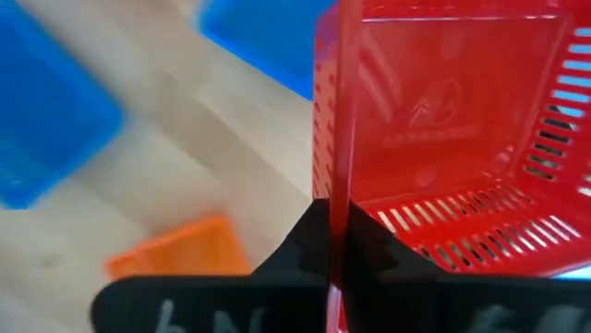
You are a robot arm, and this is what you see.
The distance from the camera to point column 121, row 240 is 0.311 meters.
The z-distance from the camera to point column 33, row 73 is 0.265 meters.
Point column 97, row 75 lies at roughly 0.275 meters from the camera.
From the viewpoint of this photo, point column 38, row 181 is 0.279 meters away.
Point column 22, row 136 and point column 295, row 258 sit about 0.332 meters from each other.
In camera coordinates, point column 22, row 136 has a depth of 0.274 meters.
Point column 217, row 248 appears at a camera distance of 0.331 meters.
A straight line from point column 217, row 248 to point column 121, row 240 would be 0.100 meters long.
